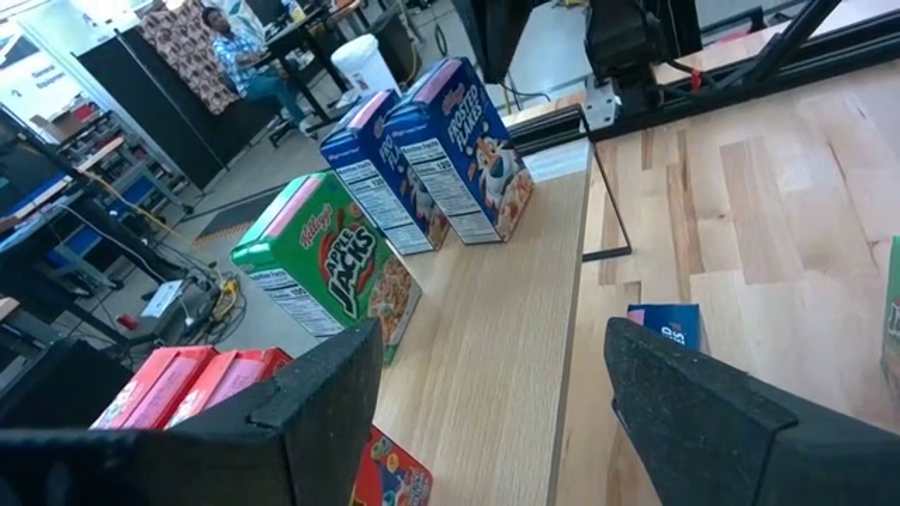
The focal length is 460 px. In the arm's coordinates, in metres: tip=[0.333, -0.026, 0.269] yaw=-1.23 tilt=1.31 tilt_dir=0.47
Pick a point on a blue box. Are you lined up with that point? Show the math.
Blue box: at (445, 127)
Where the gripper would land if lowered straight down: below the image
Gap right in the image ≈ -0.028 m
Gap up in the image ≈ 0.218 m
Image right, in the arm's axes = (cos(yaw), sin(yaw)) = (cos(-1.23), sin(-1.23)) = (0.334, -0.942)
Image up, in the arm's axes = (-sin(yaw), cos(yaw)) = (0.942, 0.334)
Move = gap right × image right + gap up × image up = -0.028 × (0.334, -0.942) + 0.218 × (0.942, 0.334) = (0.196, 0.099) m
Goal = tip + move = (0.333, -0.026) + (0.196, 0.099) = (0.529, 0.073) m
Distance to move = √(0.196² + 0.099²) = 0.220 m
Lined up (within 0.02 m)? 0.220 ≥ 0.02, so no
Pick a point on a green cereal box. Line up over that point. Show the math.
Green cereal box: at (317, 257)
Where the gripper would land if lowered straight down: below the image
Gap right in the image ≈ -0.121 m
Gap up in the image ≈ 0.146 m
Image right, in the arm's axes = (cos(yaw), sin(yaw)) = (cos(-1.23), sin(-1.23)) = (0.334, -0.942)
Image up, in the arm's axes = (-sin(yaw), cos(yaw)) = (0.942, 0.334)
Move = gap right × image right + gap up × image up = -0.121 × (0.334, -0.942) + 0.146 × (0.942, 0.334) = (0.097, 0.163) m
Goal = tip + move = (0.333, -0.026) + (0.097, 0.163) = (0.430, 0.137) m
Distance to move = √(0.097² + 0.163²) = 0.190 m
Already lined up (within 0.02 m)? 0.190 ≥ 0.02, so no
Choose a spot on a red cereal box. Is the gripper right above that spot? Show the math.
Red cereal box: at (395, 479)
Where the gripper would land if lowered straight down: below the image
Gap right in the image ≈ -0.091 m
Gap up in the image ≈ 0.033 m
Image right, in the arm's axes = (cos(yaw), sin(yaw)) = (cos(-1.23), sin(-1.23)) = (0.334, -0.942)
Image up, in the arm's axes = (-sin(yaw), cos(yaw)) = (0.942, 0.334)
Move = gap right × image right + gap up × image up = -0.091 × (0.334, -0.942) + 0.033 × (0.942, 0.334) = (0.001, 0.097) m
Goal = tip + move = (0.333, -0.026) + (0.001, 0.097) = (0.334, 0.071) m
Distance to move = √(0.001² + 0.097²) = 0.097 m
Lined up (within 0.02 m)? 0.097 ≥ 0.02, so no
